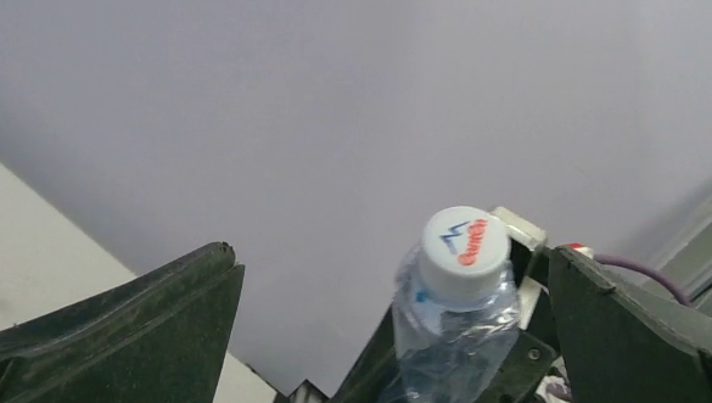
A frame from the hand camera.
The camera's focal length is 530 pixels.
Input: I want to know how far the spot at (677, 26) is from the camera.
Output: 27.9 inches or so.
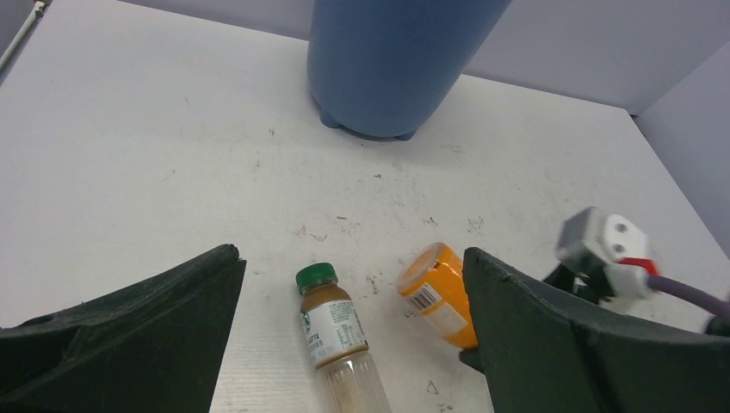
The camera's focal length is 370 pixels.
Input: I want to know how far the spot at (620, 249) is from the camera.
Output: 8.9 inches or so.
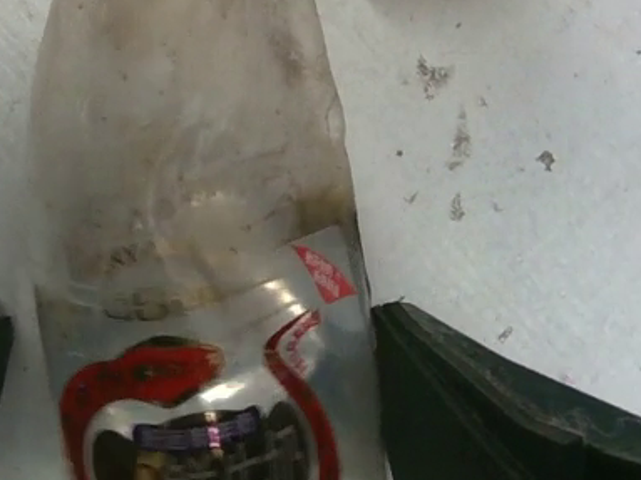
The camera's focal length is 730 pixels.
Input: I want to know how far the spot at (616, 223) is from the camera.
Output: 7.0 inches or so.
